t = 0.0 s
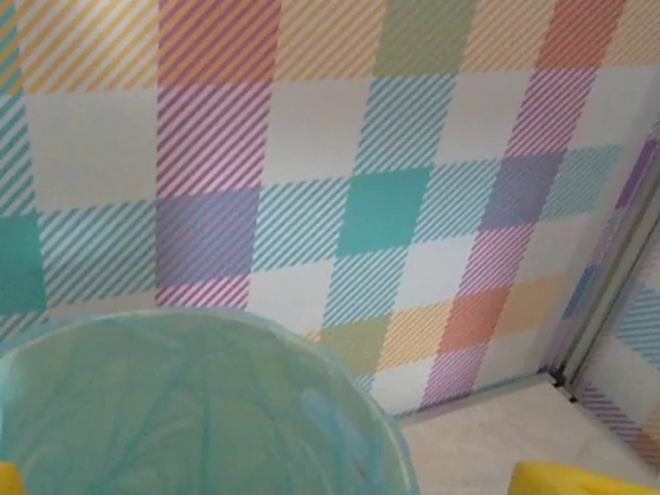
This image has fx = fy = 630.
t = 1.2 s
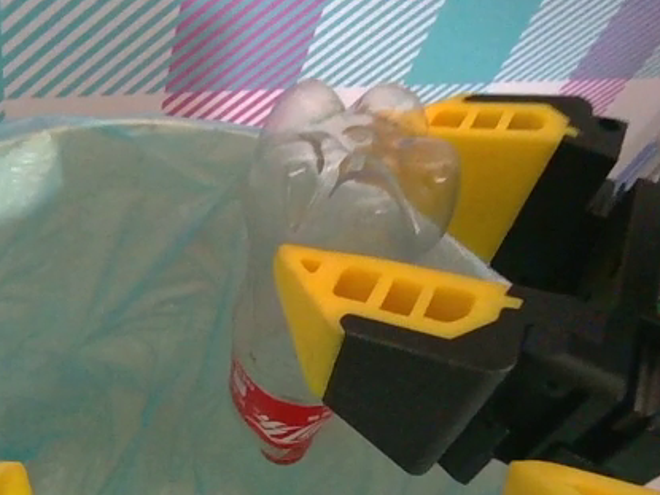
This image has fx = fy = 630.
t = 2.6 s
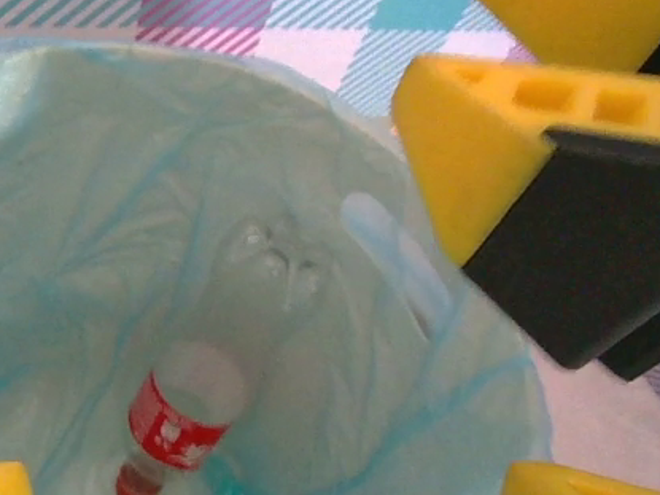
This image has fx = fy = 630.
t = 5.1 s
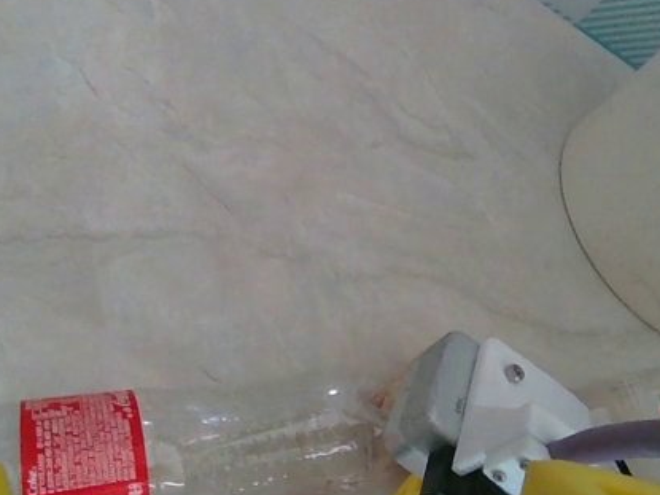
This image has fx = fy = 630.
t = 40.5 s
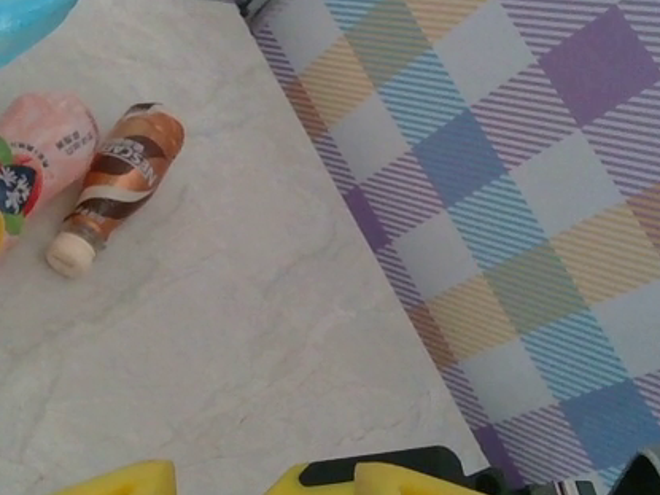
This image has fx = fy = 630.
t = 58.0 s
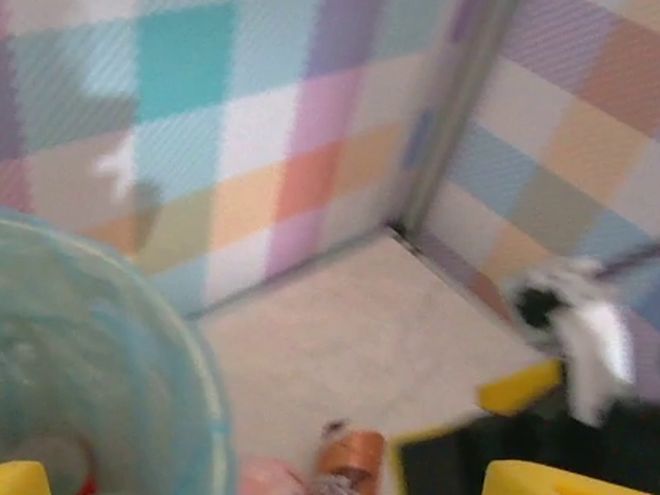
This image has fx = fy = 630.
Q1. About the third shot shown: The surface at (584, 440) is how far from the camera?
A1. ~0.649 m.

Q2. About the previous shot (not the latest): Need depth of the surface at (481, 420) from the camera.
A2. ~0.815 m.

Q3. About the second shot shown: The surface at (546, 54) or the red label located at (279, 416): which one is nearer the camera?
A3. The red label located at (279, 416).

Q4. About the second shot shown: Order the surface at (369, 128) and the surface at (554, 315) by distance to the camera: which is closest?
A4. The surface at (554, 315).

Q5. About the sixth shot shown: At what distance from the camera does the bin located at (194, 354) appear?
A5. ~0.274 m.

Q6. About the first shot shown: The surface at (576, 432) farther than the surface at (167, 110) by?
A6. ~0.387 m.

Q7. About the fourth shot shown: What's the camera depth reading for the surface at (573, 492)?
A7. ~0.082 m.

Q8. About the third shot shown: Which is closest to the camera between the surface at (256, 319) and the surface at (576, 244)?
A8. The surface at (576, 244).

